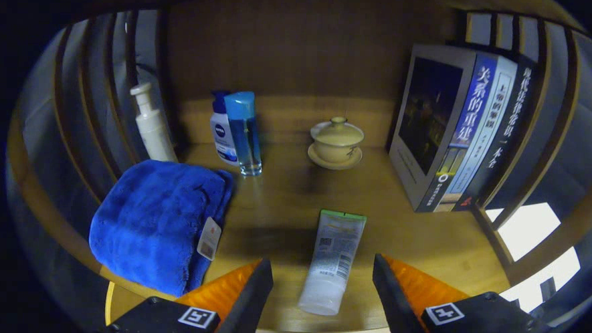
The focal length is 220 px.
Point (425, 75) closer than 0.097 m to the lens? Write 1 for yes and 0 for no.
0
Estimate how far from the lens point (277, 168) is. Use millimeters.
364
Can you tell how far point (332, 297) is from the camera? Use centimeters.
14.7
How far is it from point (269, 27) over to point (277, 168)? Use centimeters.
27.6
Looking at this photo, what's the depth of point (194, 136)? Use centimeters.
44.1
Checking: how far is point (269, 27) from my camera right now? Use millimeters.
287
